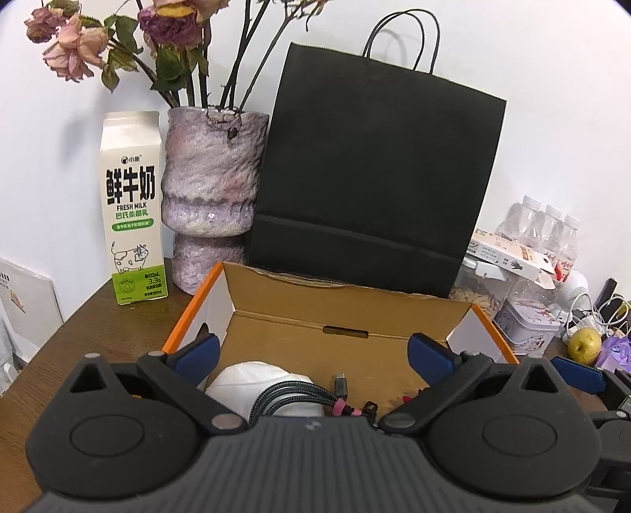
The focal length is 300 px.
> camera to the brown table at x=99, y=312 distance pls
No need to be exact.
29 centimetres
> camera to the spot at pixel x=280, y=261 distance pls
No need to be exact.
34 centimetres
> camera to the spot at pixel x=321, y=201 distance pls
No need to be exact.
31 centimetres
> camera to the spot at pixel x=185, y=144 distance pls
No need to be exact.
27 centimetres
> camera to the spot at pixel x=528, y=178 distance pls
No need to be exact.
38 centimetres
> camera to the spot at pixel x=406, y=338 distance pls
No need to be exact.
36 centimetres
> From the camera's point of view, is the spot at pixel x=372, y=48 or the spot at pixel x=296, y=58 farther away?
the spot at pixel x=372, y=48
> How far is the brown table at x=99, y=312 from the spot at pixel x=185, y=144? No need to be exact.
23 centimetres
